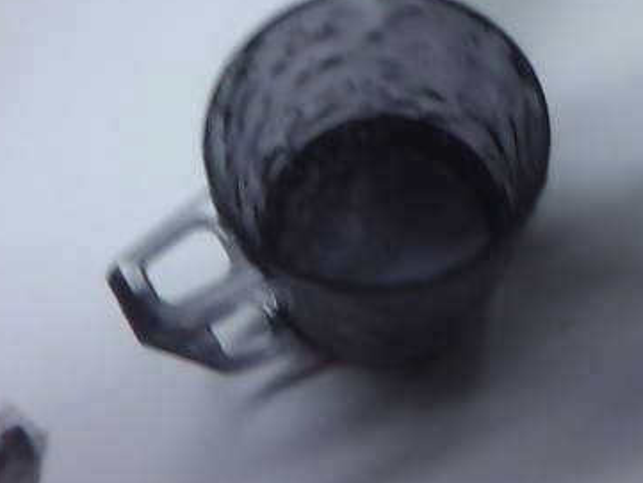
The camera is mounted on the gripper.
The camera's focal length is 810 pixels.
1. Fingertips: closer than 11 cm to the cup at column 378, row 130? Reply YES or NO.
NO
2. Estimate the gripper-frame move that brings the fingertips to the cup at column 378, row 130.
left by 0.5 cm, down by 4.2 cm, forward by 15.5 cm
